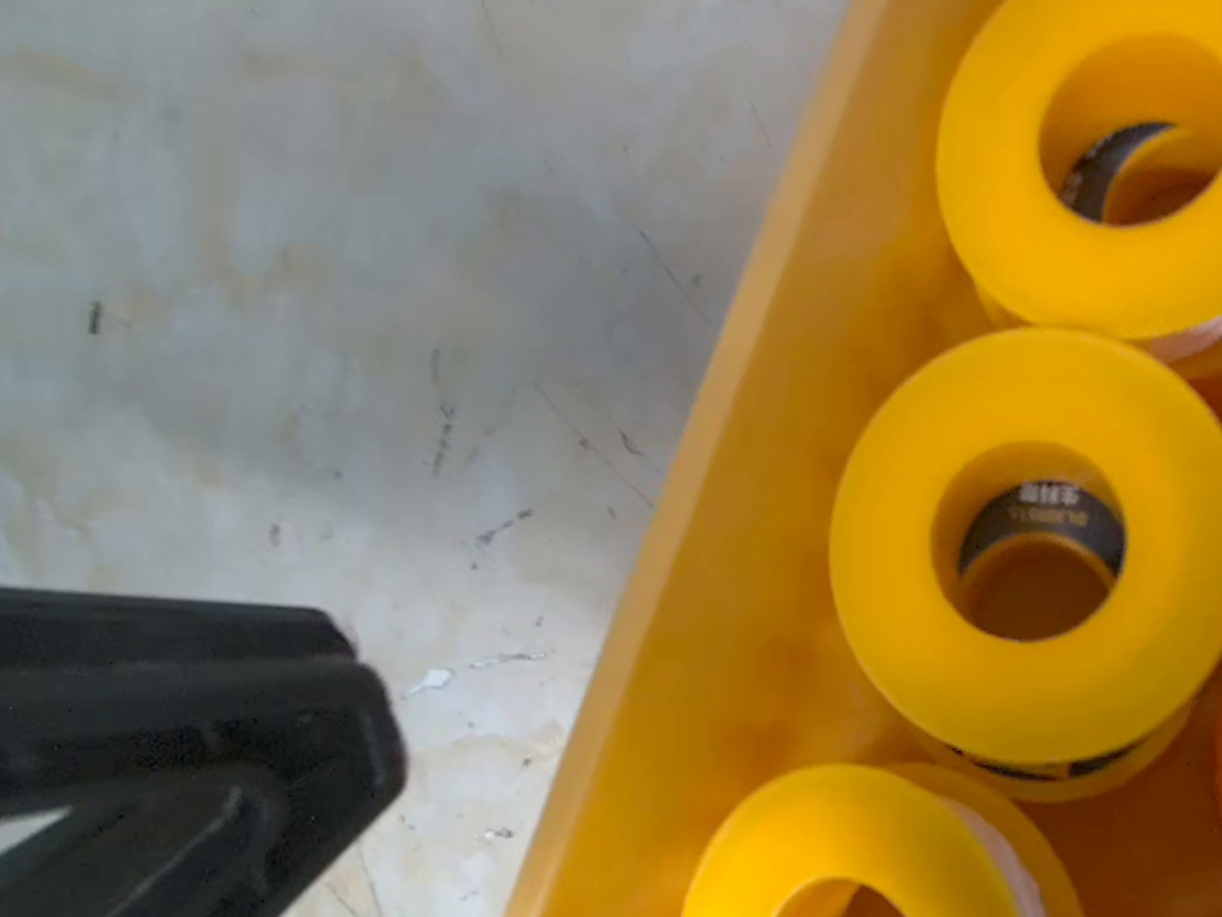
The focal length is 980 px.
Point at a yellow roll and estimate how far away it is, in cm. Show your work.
Pixel: (1042, 441)
Edges: (857, 444), (1218, 660)
Size in the image = √((1218 - 857)² + (660 - 444)²) = 421 px
Real size ≈ 5.4 cm
Depth = focal length × real size / size in the image = 980 × 5.4 / 421 = 12.6 cm
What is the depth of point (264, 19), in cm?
27.4
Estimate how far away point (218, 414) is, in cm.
26.2
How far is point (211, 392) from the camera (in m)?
0.264
